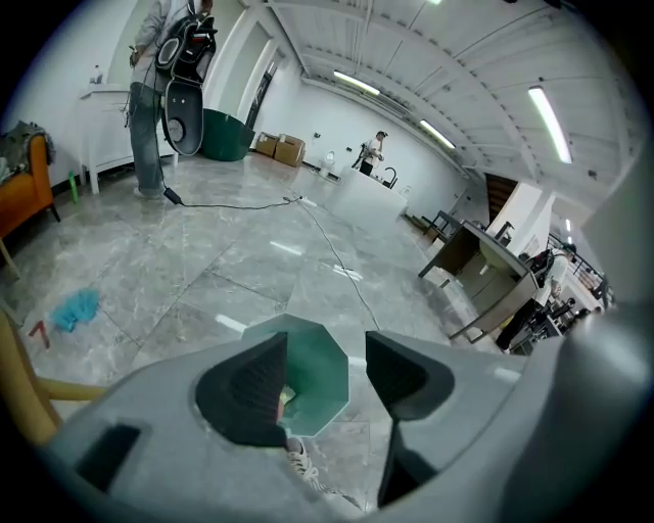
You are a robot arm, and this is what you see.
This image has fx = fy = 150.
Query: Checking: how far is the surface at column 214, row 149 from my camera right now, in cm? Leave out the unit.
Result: 161.6
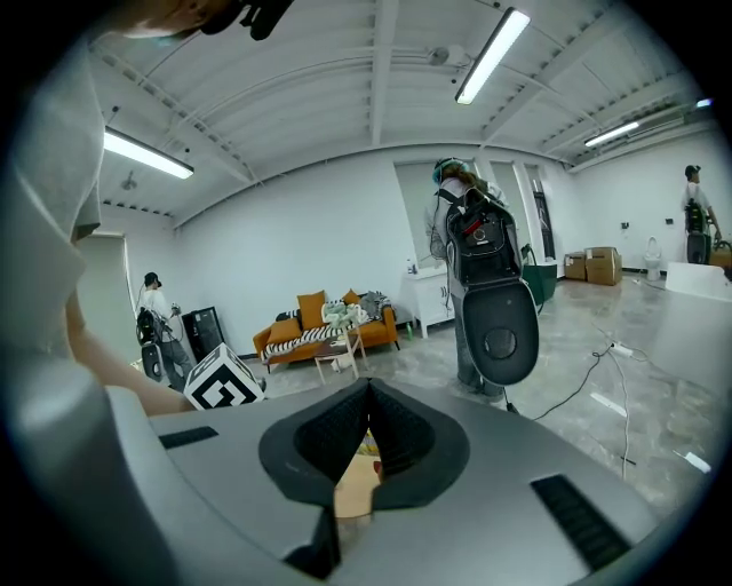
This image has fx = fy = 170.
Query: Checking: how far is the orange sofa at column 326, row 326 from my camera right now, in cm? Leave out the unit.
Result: 215.8
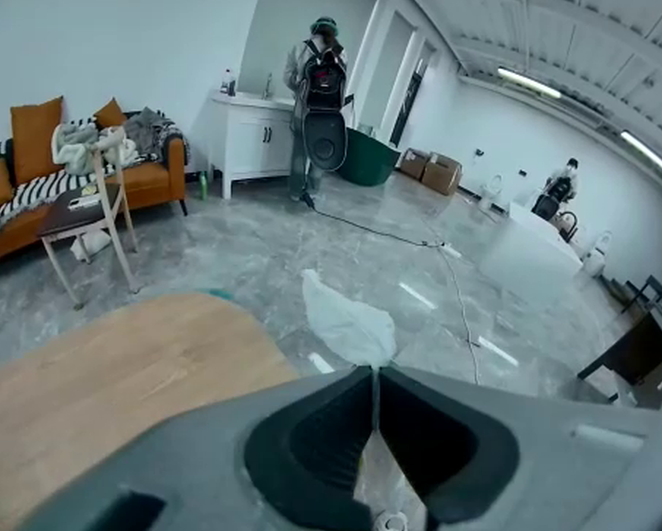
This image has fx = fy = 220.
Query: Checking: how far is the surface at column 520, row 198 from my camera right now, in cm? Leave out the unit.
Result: 374.2
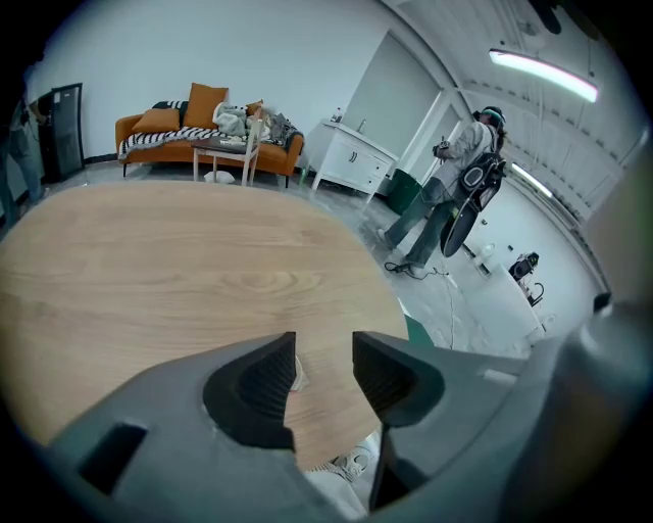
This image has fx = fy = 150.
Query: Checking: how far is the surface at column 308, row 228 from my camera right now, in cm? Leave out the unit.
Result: 32.4
